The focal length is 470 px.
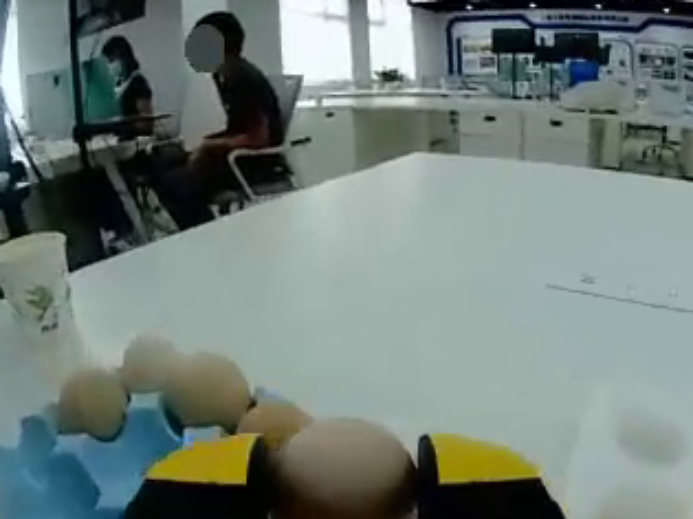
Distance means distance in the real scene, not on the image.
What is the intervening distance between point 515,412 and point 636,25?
7276mm

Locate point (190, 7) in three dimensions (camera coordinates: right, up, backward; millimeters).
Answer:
(-1577, 2505, -3978)

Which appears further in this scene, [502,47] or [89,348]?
[502,47]

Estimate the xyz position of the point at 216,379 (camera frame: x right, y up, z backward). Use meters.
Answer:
(-0.062, -0.059, -0.213)

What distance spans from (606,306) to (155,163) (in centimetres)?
223.5

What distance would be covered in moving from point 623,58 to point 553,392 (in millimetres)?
7168

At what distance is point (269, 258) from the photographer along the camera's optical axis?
51.6 centimetres

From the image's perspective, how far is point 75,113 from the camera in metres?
1.450

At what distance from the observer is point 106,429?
0.652ft

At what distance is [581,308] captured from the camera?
0.359 metres

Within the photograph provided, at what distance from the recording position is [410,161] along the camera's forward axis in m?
0.991

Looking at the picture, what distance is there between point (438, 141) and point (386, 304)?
3685 millimetres

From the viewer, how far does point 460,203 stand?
66.7 centimetres

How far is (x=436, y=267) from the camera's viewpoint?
465 mm

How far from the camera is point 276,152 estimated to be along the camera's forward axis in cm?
209.5

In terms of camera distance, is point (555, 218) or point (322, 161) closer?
point (555, 218)

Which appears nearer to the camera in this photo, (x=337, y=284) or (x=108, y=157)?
(x=337, y=284)
